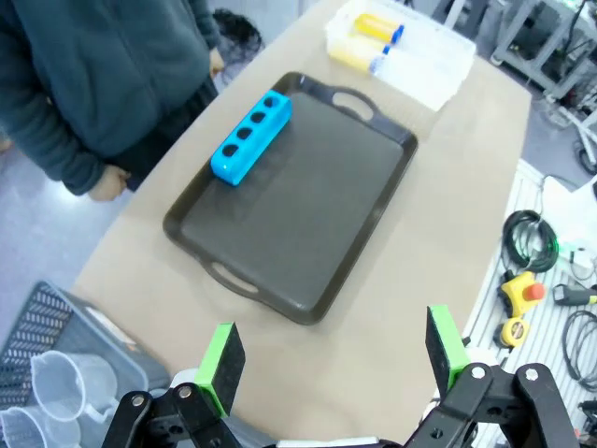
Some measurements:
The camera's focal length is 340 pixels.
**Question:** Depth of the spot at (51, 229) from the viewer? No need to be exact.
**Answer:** 143 centimeters.

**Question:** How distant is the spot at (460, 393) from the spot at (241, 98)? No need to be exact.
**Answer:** 63 centimeters.

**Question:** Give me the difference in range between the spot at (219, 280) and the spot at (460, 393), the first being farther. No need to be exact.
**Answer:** 39 centimeters.

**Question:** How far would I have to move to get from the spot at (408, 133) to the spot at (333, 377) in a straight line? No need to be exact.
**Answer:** 44 centimeters.

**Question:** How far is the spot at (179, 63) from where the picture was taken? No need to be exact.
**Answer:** 56 centimeters.

